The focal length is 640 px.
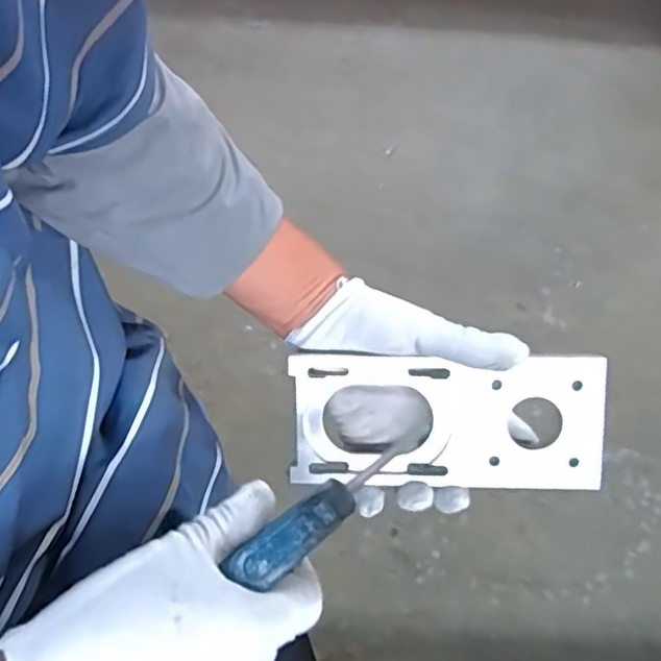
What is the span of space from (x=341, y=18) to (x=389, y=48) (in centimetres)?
15.2

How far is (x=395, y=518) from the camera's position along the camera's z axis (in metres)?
0.946

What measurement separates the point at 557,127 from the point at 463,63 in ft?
0.701

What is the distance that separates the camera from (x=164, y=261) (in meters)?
0.378

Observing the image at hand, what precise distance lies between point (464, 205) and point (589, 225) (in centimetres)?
21.8

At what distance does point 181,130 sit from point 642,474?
0.884m

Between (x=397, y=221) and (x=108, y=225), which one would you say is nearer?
(x=108, y=225)

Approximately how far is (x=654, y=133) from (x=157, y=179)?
1.116 meters

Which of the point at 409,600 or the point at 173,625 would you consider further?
the point at 409,600

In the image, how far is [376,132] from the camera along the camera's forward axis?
45.88 inches

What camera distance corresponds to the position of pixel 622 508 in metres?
0.940

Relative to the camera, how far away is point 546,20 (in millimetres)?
1268

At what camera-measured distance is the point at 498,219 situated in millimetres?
1125

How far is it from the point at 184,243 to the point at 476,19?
1.152 meters

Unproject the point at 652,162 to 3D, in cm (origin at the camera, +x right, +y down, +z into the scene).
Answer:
(58.1, -30.4, 115.6)

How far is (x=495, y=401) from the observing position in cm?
40.5

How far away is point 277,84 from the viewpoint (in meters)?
1.170

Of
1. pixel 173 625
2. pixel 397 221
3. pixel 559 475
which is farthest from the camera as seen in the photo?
pixel 397 221

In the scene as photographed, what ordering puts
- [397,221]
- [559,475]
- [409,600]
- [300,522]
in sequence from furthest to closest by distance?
[397,221], [409,600], [559,475], [300,522]

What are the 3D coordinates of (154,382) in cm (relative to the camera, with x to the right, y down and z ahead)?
(-10.7, 3.1, 38.9)

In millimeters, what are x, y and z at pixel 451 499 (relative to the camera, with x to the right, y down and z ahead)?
(78, 108, 408)

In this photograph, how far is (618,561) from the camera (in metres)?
0.915
